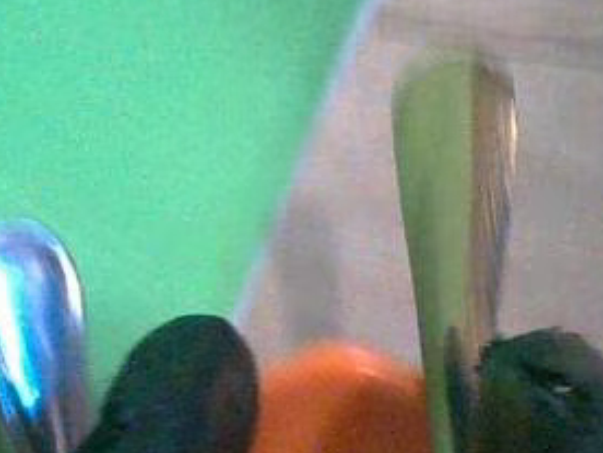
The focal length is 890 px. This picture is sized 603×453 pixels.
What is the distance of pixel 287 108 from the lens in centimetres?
26.2

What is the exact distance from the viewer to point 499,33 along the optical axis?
0.258 meters

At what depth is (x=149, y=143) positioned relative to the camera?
219 millimetres

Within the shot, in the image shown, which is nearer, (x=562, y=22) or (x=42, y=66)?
(x=42, y=66)

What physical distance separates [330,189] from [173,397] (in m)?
0.183

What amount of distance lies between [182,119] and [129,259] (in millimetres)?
38

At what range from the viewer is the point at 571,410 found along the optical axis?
2.94 inches

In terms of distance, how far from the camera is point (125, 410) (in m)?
0.077

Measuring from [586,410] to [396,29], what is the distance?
214 millimetres

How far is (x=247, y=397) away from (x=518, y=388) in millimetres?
29

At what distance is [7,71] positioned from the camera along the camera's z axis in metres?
0.180

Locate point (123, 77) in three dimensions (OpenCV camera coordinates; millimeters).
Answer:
(-41, -34, 207)

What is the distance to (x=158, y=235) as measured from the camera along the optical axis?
0.740 ft

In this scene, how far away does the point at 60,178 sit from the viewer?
7.69 inches

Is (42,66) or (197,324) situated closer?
(197,324)

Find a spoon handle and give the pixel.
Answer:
(451, 226)

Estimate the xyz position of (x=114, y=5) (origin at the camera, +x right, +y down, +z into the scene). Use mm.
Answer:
(-42, -49, 202)
